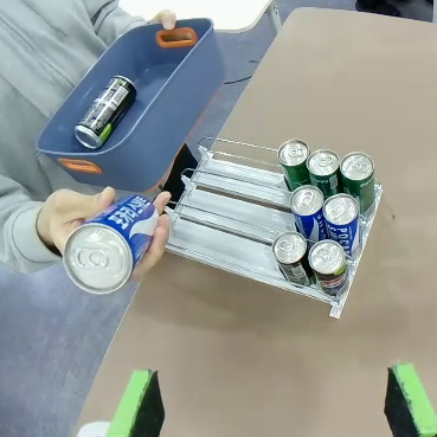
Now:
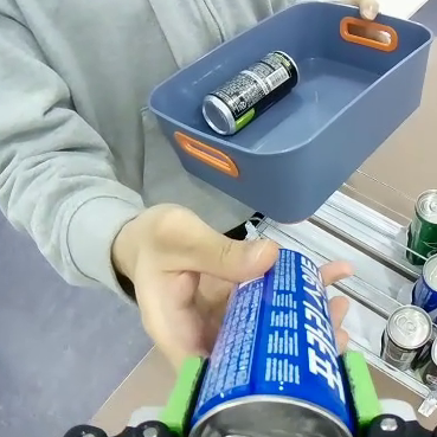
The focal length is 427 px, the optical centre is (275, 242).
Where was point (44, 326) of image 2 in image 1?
[43, 358]
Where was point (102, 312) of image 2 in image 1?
[89, 330]
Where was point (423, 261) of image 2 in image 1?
hidden
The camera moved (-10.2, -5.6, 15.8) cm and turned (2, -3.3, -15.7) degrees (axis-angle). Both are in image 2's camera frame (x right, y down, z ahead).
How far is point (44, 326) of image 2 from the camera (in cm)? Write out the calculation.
Match in image 1: (43, 358)
Lens distortion: too large to triangulate
Estimated depth ≈ 164.5 cm
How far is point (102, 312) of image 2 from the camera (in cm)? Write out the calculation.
Match in image 1: (89, 330)
Lens distortion: too large to triangulate
Estimated depth ≈ 165.0 cm
